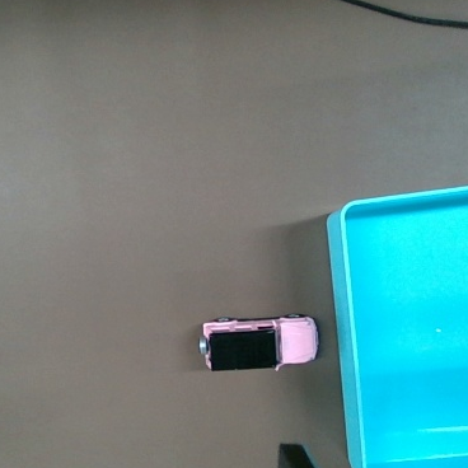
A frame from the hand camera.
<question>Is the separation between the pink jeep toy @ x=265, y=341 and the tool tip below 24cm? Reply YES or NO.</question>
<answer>NO.</answer>
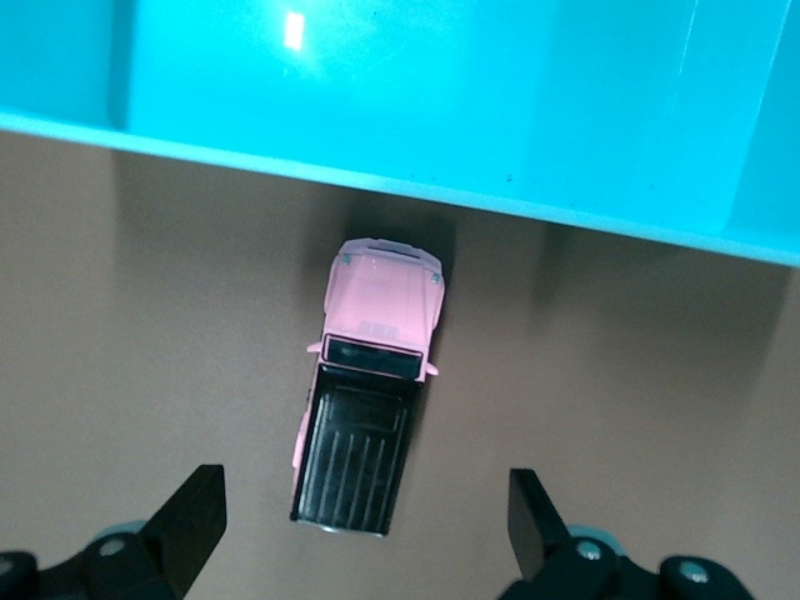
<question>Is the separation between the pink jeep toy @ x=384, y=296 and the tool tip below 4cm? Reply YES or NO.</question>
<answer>NO.</answer>
